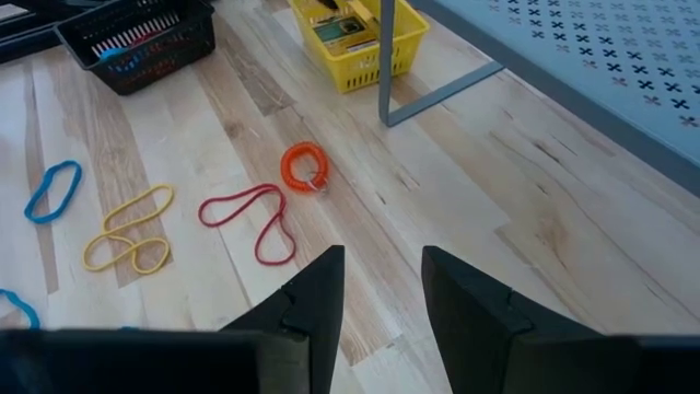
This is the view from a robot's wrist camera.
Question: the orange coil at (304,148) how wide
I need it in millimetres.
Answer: It measures about 44mm.

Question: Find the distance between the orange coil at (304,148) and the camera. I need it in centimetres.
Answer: Roughly 35.2cm from the viewpoint.

